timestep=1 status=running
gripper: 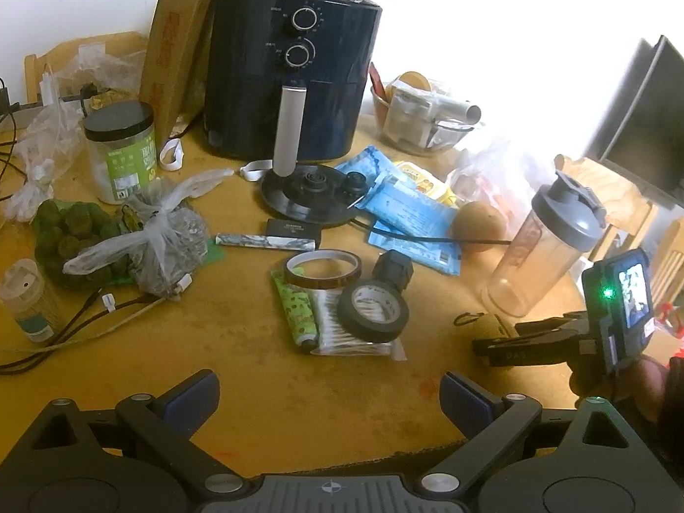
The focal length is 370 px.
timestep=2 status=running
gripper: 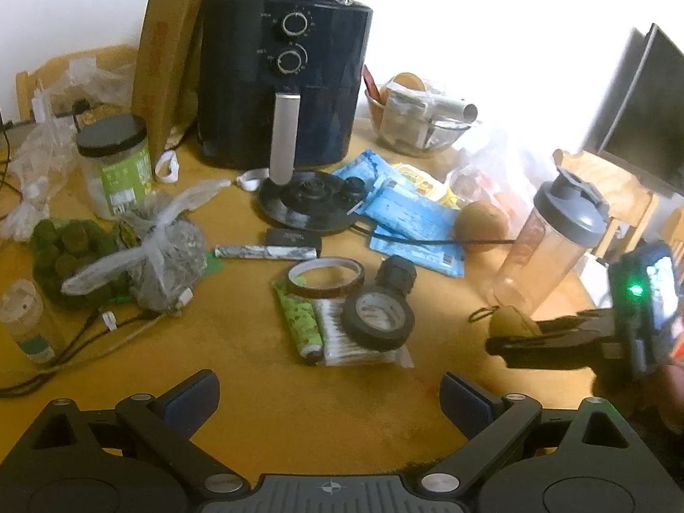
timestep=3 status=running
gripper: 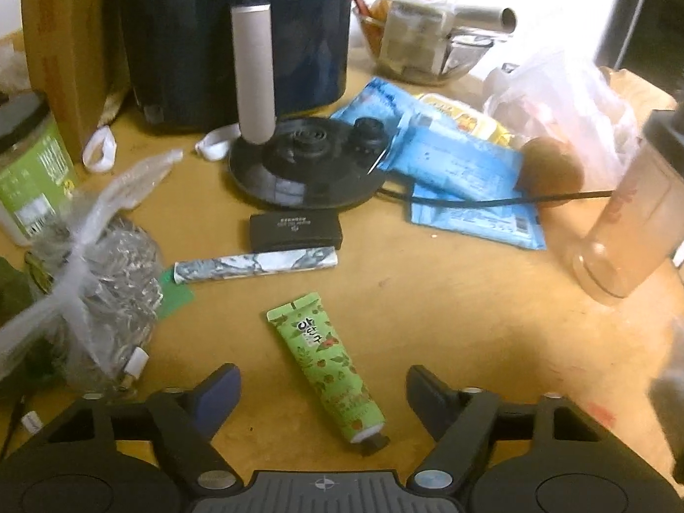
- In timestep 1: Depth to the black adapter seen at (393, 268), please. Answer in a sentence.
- The black adapter seen at (393, 268) has a depth from the camera of 33.7 cm.
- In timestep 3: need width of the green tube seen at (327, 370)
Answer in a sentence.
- The green tube seen at (327, 370) measures 2.3 cm across.
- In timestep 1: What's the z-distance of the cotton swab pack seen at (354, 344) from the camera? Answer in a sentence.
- The distance from the camera to the cotton swab pack seen at (354, 344) is 29.0 cm.
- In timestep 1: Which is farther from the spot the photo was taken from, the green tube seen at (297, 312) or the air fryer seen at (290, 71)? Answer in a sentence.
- Of the green tube seen at (297, 312) and the air fryer seen at (290, 71), the one sitting further away is the air fryer.
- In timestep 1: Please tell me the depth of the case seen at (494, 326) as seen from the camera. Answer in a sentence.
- From where the picture was taken, the case seen at (494, 326) is about 35.6 cm away.
